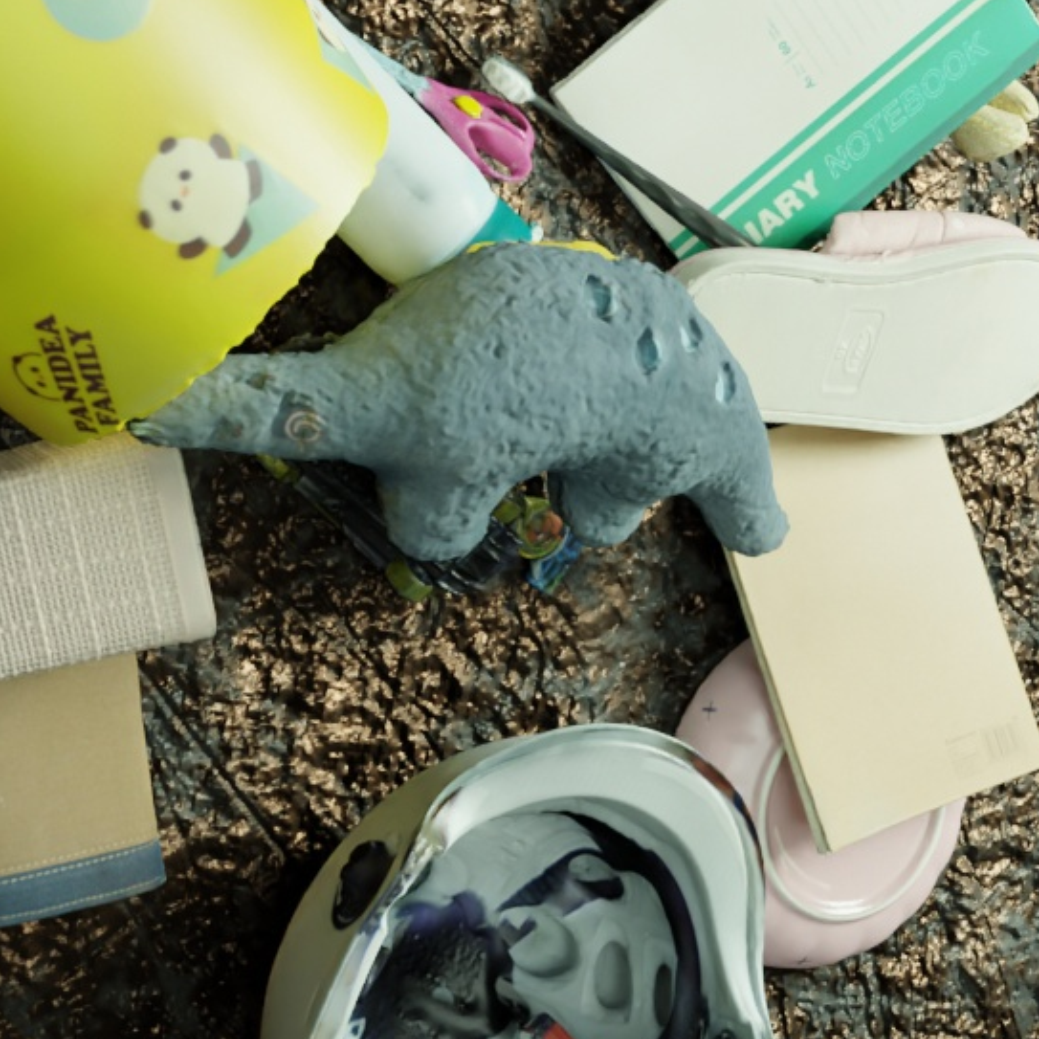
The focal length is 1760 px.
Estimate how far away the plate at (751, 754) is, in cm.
92.2
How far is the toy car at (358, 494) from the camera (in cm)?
79.6
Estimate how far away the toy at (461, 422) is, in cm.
74.1
